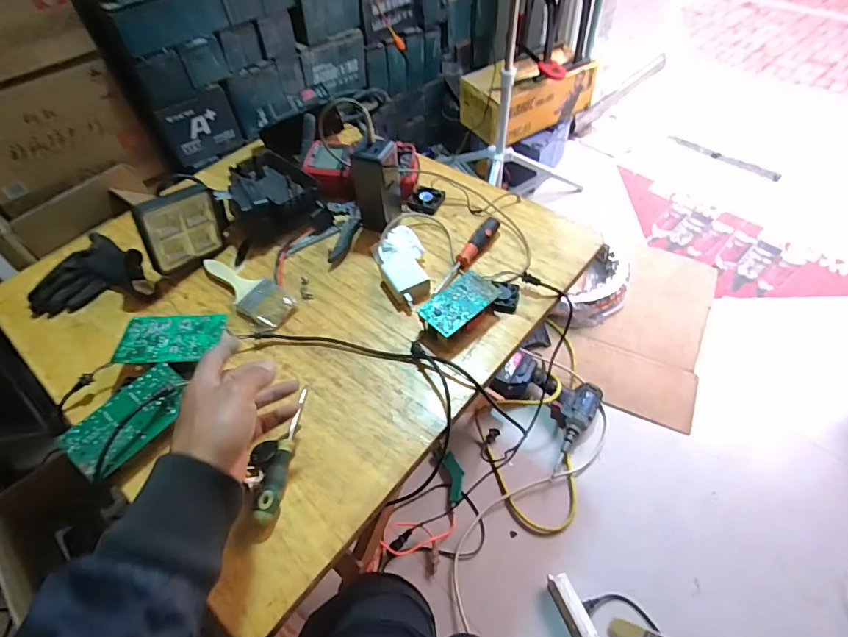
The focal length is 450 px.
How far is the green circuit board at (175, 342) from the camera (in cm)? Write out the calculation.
Edge pixels: (119, 341), (221, 337)
Actual size ~ 12.5 cm
Size in the image = sqrt((221 - 119)**2 + (341 - 337)**2) = 102 px
Distance from the camera = focal length * actual size / size in the image = 450 * 12.5 / 102 = 55.1 cm
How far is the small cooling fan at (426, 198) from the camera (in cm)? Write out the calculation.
Edge pixels: (409, 196), (441, 204)
Actual size ~ 5.4 cm
Size in the image = sqrt((441 - 409)**2 + (204 - 196)**2) = 33 px
Distance from the camera = focal length * actual size / size in the image = 450 * 5.4 / 33 = 73.6 cm
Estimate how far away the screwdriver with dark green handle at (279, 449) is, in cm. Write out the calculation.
Edge pixels: (303, 388), (271, 524)
Actual size ~ 14.8 cm
Size in the image = sqrt((303 - 271)**2 + (524 - 388)**2) = 140 px
Distance from the camera = focal length * actual size / size in the image = 450 * 14.8 / 140 = 47.6 cm
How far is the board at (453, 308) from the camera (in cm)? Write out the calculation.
Edge pixels: (430, 327), (489, 280)
Actual size ~ 9.7 cm
Size in the image = sqrt((489 - 430)**2 + (327 - 280)**2) = 75 px
Distance from the camera = focal length * actual size / size in the image = 450 * 9.7 / 75 = 58.2 cm
